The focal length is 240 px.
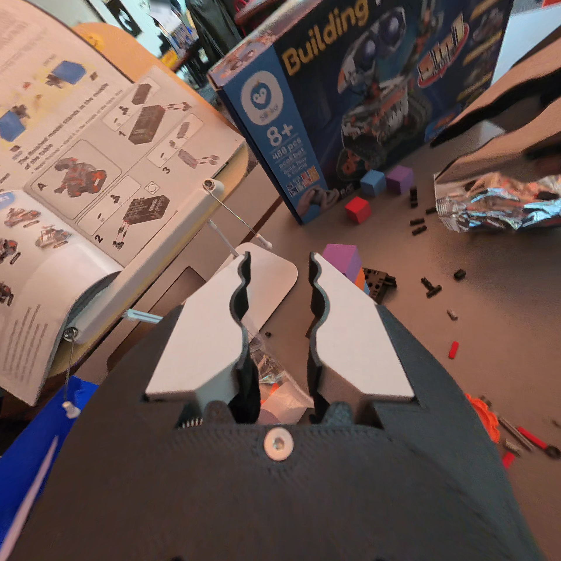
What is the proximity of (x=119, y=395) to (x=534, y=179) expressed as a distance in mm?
311

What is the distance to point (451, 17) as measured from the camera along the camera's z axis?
9.71 inches

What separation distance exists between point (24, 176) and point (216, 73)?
21.7cm

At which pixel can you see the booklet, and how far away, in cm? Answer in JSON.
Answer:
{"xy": [76, 157], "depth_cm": 23.5}

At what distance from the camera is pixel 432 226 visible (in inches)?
11.60

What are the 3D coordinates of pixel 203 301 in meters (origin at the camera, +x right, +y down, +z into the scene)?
(-0.031, 0.008, 0.095)

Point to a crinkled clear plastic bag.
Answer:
(498, 203)

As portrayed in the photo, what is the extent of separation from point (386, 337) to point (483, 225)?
0.26 metres

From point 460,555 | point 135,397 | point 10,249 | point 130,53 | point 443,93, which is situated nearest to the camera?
point 460,555

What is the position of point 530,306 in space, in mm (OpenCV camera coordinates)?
(226, 23, 213)

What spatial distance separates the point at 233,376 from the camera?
0.228ft

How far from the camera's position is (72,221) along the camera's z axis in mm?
230

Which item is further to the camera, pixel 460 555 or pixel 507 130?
pixel 507 130

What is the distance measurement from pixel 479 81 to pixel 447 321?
0.33 meters

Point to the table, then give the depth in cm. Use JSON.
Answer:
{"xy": [500, 318], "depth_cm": 21.8}

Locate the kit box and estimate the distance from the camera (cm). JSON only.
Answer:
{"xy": [364, 100], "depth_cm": 28.0}

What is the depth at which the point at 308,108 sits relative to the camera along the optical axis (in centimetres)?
26.7

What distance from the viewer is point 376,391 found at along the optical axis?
0.06 metres

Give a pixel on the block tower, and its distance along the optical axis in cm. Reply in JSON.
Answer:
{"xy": [349, 267], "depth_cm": 18.0}

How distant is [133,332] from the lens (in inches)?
19.18

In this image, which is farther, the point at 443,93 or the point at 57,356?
the point at 443,93

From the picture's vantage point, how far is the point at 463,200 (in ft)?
0.93
